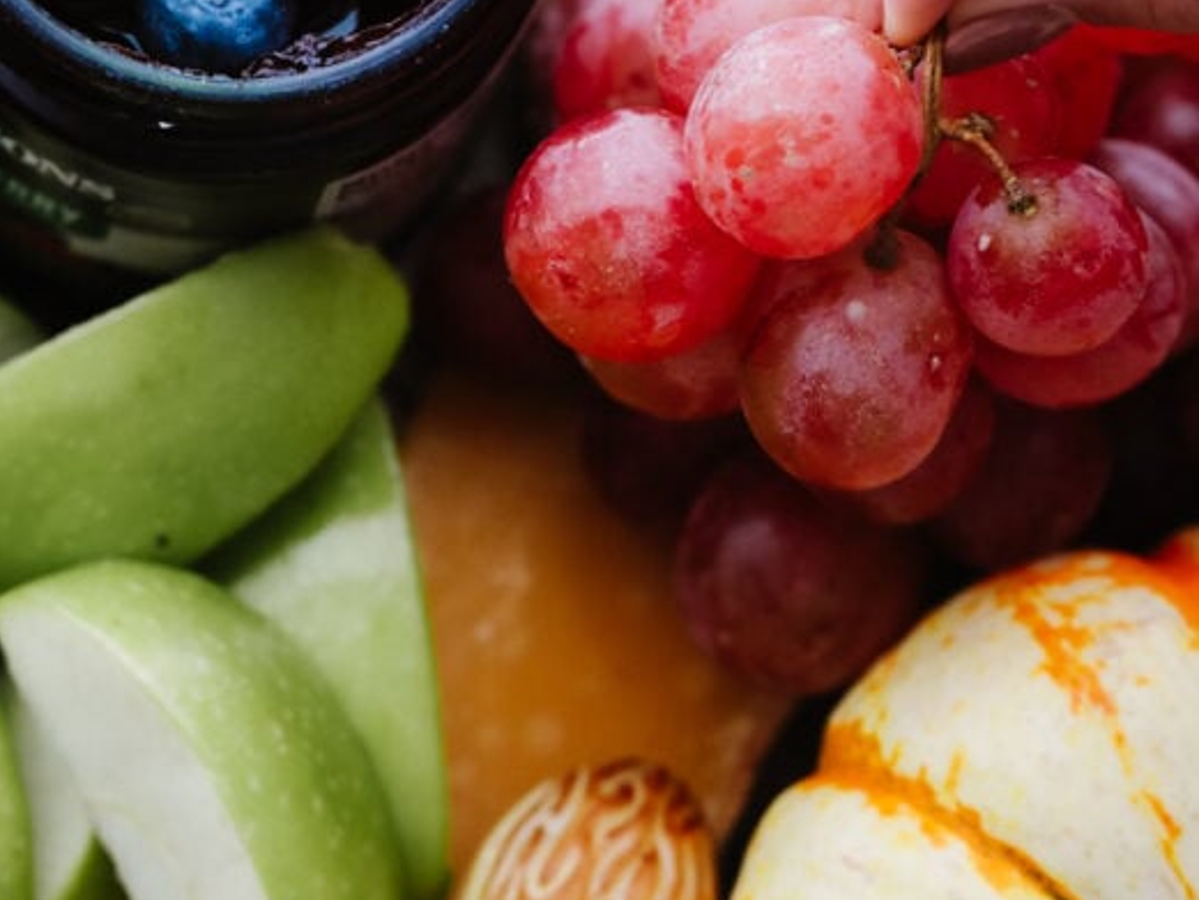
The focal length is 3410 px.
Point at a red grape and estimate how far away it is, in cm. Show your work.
Position in the image: (620, 240)
Edge pixels: (551, 136), (689, 344)
Apparent size = √((689 - 551)² + (344 - 136)²) = 250 px
True size ≈ 2.3 cm
Depth = focal length × true size / apparent size = 3410 × 2.3 / 250 = 31.4 cm
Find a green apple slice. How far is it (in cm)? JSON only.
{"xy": [233, 839], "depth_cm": 33.1}
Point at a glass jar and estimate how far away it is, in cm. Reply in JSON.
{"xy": [111, 104], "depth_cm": 31.0}
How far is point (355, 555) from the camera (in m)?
0.36
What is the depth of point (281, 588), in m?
0.36
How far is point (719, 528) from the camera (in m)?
0.35
